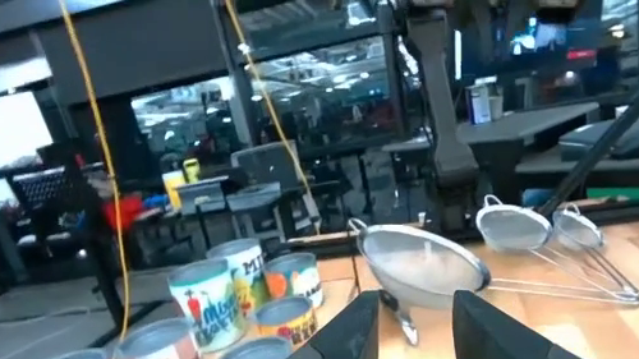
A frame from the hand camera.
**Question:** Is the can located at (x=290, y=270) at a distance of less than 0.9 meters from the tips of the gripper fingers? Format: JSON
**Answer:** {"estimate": true}

